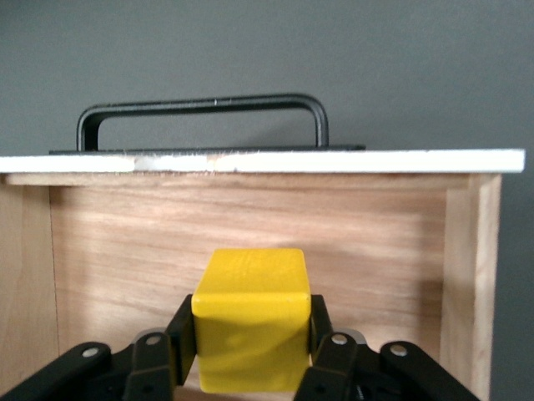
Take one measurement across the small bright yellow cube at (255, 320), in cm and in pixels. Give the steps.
Physical span ≈ 4.6 cm
Edge pixels: (195, 322), (309, 319)
Span in pixels = √((309 − 195)² + (322 − 319)²) = 114 px
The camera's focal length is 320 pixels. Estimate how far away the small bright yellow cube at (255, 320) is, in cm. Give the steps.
Distance = focal length × physical span ÷ span in pixels = 320 × 4.6 ÷ 114 = 12.9 cm
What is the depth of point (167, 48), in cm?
33.9
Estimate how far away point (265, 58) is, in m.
0.318
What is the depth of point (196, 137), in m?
0.345
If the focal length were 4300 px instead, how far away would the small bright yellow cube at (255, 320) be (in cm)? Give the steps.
Distance = focal length × physical span ÷ span in pixels = 4300 × 4.6 ÷ 114 = 173.5 cm
